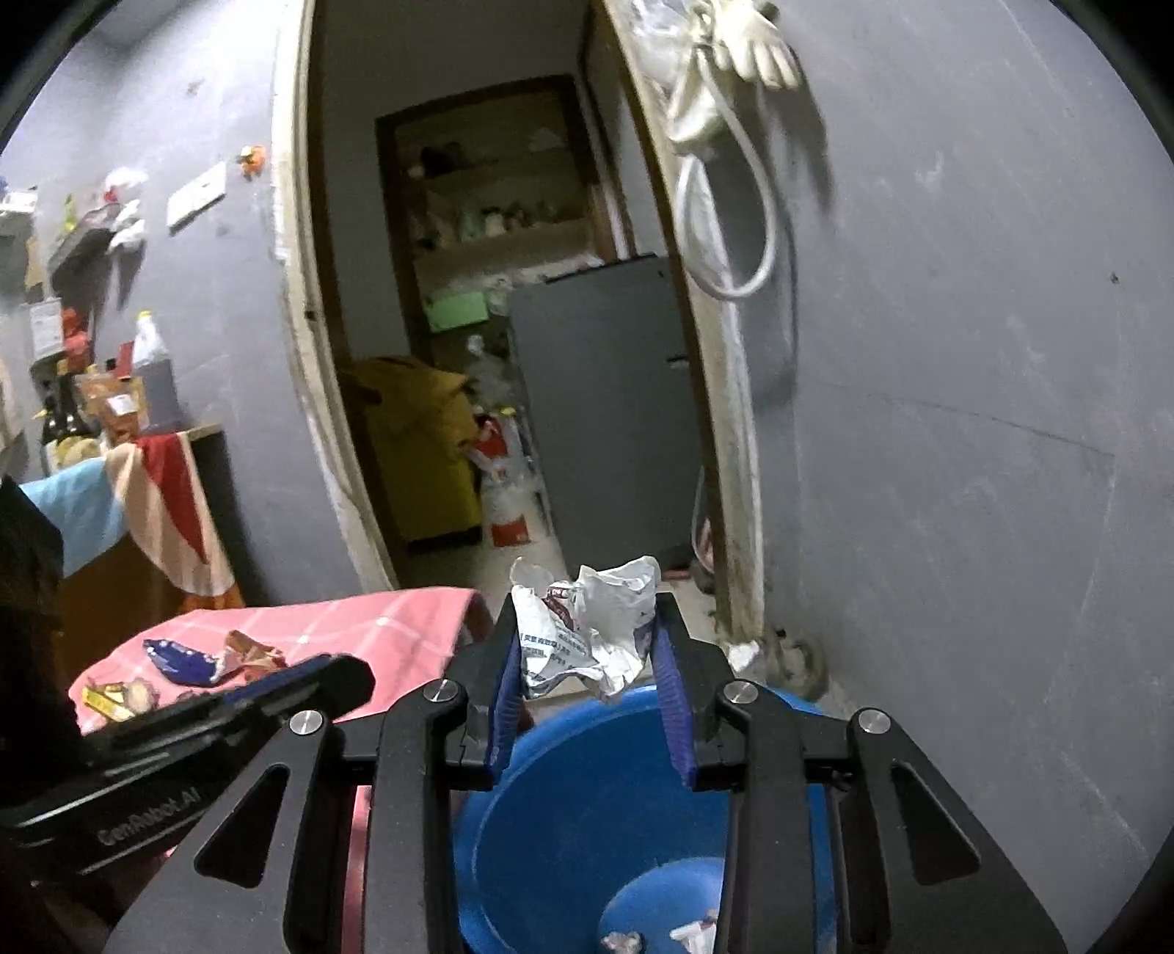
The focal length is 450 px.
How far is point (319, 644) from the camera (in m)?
0.33
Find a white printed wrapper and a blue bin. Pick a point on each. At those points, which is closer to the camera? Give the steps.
White printed wrapper: pixel (588, 627), depth ~ 10.2 cm
Blue bin: pixel (588, 839), depth ~ 32.4 cm
Comparison: 10.2 < 32.4
Answer: white printed wrapper
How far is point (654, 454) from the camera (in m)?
1.15
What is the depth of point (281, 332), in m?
0.64
